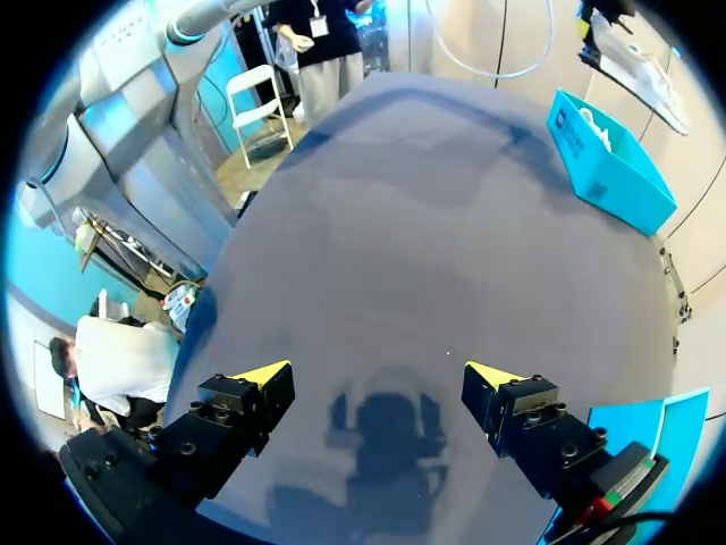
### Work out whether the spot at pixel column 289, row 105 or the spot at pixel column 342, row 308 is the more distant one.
As for the spot at pixel column 289, row 105 and the spot at pixel column 342, row 308, the farther away is the spot at pixel column 289, row 105.

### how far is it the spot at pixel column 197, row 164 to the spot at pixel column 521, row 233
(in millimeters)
The 3D distance between the spot at pixel column 197, row 164 and the spot at pixel column 521, row 233 comes to 851 millimeters.

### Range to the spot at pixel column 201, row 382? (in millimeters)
The estimated depth of the spot at pixel column 201, row 382 from the camera is 265 millimeters.

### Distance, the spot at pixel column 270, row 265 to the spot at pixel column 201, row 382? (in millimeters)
Between the spot at pixel column 270, row 265 and the spot at pixel column 201, row 382, the distance is 221 millimeters.

